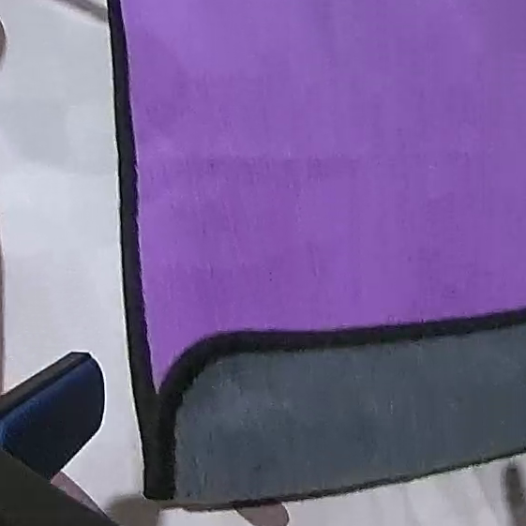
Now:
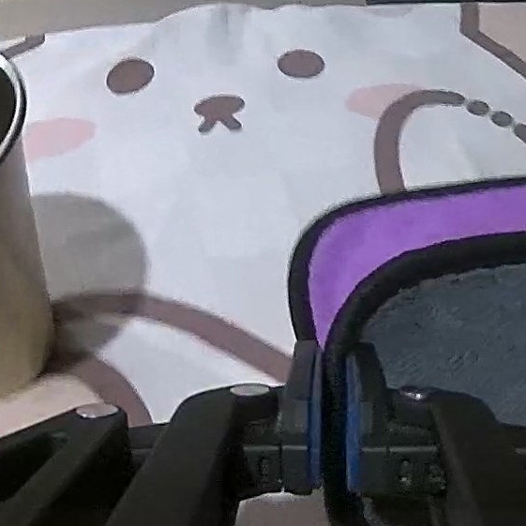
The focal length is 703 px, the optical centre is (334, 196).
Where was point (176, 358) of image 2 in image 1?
[30, 1]
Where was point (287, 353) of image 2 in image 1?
[99, 2]
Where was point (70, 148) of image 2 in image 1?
out of view
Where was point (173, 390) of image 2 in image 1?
[27, 19]
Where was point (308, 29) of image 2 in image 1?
out of view
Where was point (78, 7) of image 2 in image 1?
out of view
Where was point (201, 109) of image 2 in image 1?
out of view
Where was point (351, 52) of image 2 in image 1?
out of view
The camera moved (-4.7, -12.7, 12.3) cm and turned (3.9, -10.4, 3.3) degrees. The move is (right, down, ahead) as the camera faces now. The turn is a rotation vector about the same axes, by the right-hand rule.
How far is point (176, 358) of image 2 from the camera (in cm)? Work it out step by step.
Same point in image 1: (30, 1)
Lens distortion: too large to triangulate
Depth by eye: about 23.8 cm
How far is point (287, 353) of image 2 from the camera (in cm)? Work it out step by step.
Same point in image 1: (99, 2)
Lens distortion: too large to triangulate
Depth by eye: about 24.3 cm
